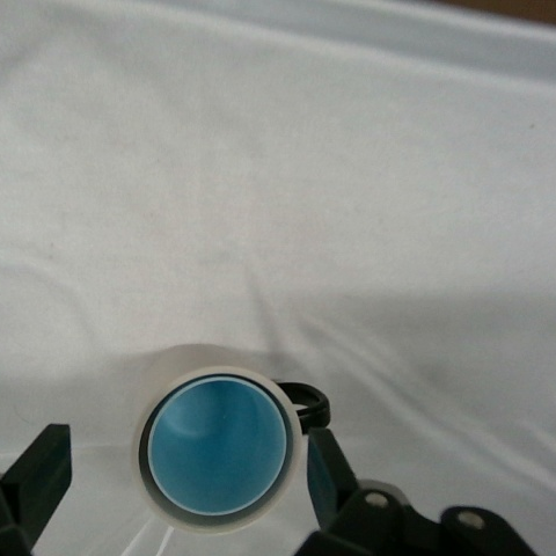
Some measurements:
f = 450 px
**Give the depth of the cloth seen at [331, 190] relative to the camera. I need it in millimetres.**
353 mm

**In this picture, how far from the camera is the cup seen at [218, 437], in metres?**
0.305 m

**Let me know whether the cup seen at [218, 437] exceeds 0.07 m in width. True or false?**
true

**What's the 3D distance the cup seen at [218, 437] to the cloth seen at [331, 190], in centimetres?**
20.4 cm

